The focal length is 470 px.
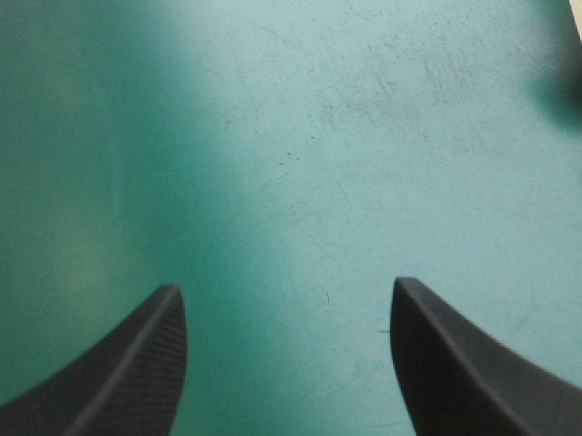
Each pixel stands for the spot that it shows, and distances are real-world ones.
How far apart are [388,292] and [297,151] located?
0.16 meters

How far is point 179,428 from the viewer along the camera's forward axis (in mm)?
356

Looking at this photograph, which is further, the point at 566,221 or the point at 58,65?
the point at 58,65

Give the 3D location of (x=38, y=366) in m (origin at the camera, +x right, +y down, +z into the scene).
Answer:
(-0.202, 0.119, 0.389)

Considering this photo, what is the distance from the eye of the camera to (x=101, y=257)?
1.411 feet

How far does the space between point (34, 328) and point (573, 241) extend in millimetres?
447

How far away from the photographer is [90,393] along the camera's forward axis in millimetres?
74

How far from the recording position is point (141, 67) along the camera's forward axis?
546mm

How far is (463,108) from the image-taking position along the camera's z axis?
466mm

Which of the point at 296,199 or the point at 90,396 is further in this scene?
the point at 296,199

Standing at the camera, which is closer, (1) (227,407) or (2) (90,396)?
(2) (90,396)

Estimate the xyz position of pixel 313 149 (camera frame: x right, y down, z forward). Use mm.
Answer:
(22, -67, 462)

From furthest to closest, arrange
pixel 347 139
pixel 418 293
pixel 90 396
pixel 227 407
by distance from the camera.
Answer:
1. pixel 347 139
2. pixel 227 407
3. pixel 418 293
4. pixel 90 396

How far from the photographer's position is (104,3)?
61.2 centimetres

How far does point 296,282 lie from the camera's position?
39.9 centimetres

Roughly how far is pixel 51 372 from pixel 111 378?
1.182ft

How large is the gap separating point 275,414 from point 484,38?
429 millimetres

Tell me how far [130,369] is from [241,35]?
0.53m

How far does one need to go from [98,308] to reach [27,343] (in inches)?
2.42

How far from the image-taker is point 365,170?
17.49 inches

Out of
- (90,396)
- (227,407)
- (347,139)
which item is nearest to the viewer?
(90,396)

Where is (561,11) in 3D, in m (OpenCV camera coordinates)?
(0.295, -0.226, 0.515)

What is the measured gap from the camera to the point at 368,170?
17.47 inches
